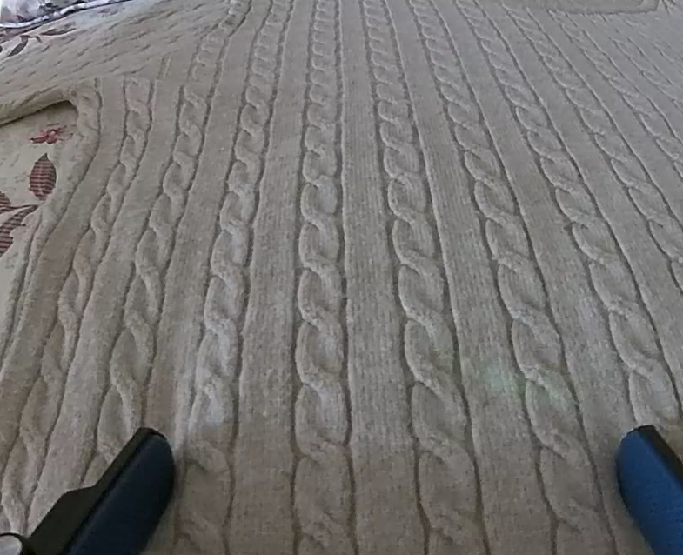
Prompt: Q: distance between point column 538, row 434 and point column 117, row 238 (cm)? Tell me briefly.
Response: Approximately 14.3 cm.

Prompt: What's farther from the viewpoint: point column 333, row 91 or point column 12, row 552? Tell me briefly.
Response: Looks like point column 333, row 91.

Prompt: Point column 117, row 238 and point column 16, row 156: how much farther off is the second one (cm)? Tell me briefly.
Response: Roughly 5.9 cm farther from the camera.

Prompt: Please compare point column 538, row 434 and point column 367, row 205 and say which is nearer to the camera. Tell me briefly.
Response: Point column 538, row 434 sits closer.

Prompt: What is the depth value of point column 628, row 438 (cm)? Tell me briefly.
Response: Point column 628, row 438 sits about 10.1 cm away.

Prompt: How far off is point column 16, row 156 from point column 628, row 438 (cm)? Tell me briefly.
Response: Looks like 27.9 cm.

